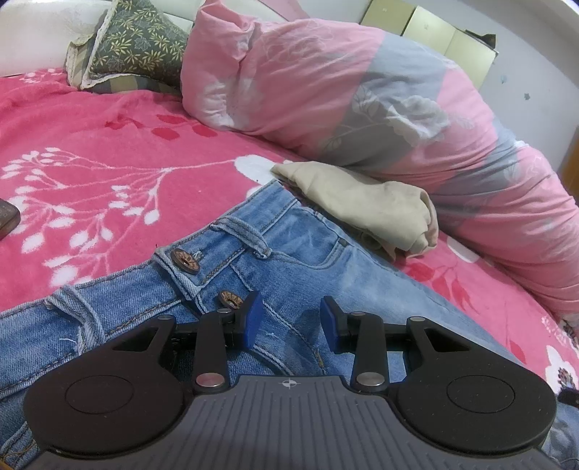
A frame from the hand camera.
the depth at the folded beige garment @ (366, 210)?
1. 15.6 cm 2. 4.7 cm 3. 28.5 cm 4. 8.5 cm
3. 28.5 cm
Looking at this photo, what's the depth of the pink floral bedspread @ (91, 145)?
1. 22.4 cm 2. 48.1 cm
1. 22.4 cm
Depth to the rolled pink-and-grey duvet @ (362, 90), please.
1. 19.7 cm 2. 11.0 cm 3. 35.1 cm
3. 35.1 cm
Could you estimate how far the green patterned cushion @ (134, 40) is from the camera?
1. 14.1 cm 2. 21.8 cm 3. 33.8 cm
3. 33.8 cm
The surface at (370, 260): less than 10 cm from camera?
1. No 2. Yes
1. No
